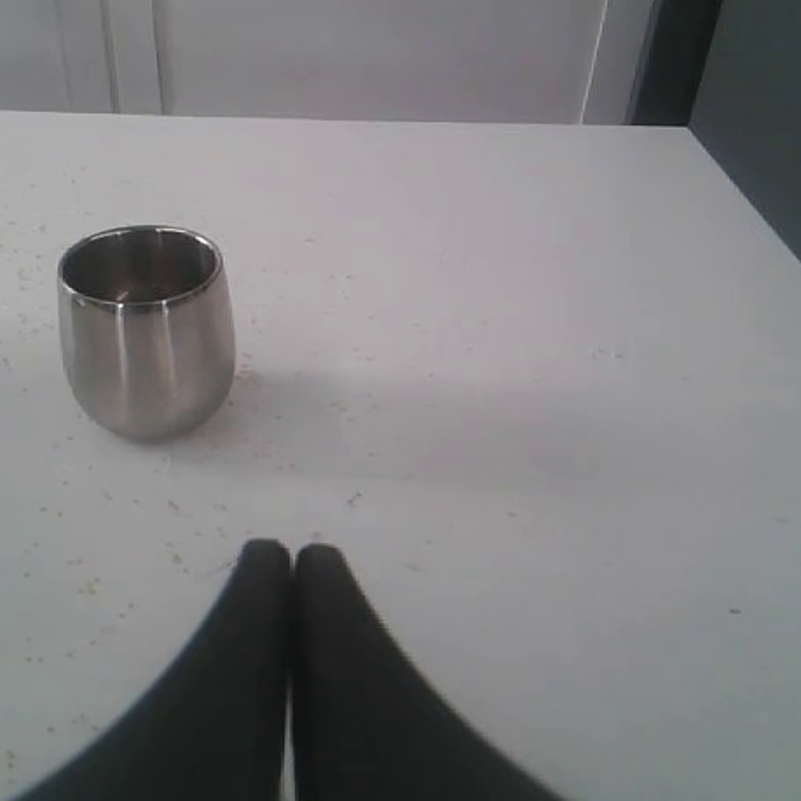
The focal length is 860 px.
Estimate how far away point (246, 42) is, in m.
0.83
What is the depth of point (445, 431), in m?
0.40
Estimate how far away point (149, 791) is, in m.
0.06
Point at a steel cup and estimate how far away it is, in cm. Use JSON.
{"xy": [145, 335], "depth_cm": 35.2}
